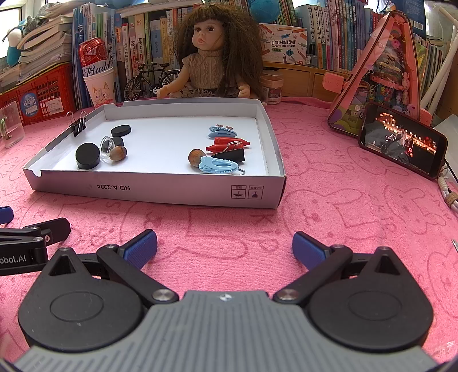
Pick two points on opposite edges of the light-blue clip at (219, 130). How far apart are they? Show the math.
True size ≈ 3.3 cm
Opposite edges: (210, 131), (233, 130)
Size in pixels = √((233 − 210)² + (131 − 130)²) = 23 px
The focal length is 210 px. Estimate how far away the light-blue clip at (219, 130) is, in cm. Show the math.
Depth = focal length × true size / size in pixels = 210 × 3.3 / 23 = 30.1 cm
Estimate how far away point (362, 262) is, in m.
0.075
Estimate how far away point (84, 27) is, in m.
0.336
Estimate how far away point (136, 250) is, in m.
0.102
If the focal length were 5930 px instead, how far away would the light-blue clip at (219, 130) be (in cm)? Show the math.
Depth = focal length × true size / size in pixels = 5930 × 3.3 / 23 = 850.8 cm
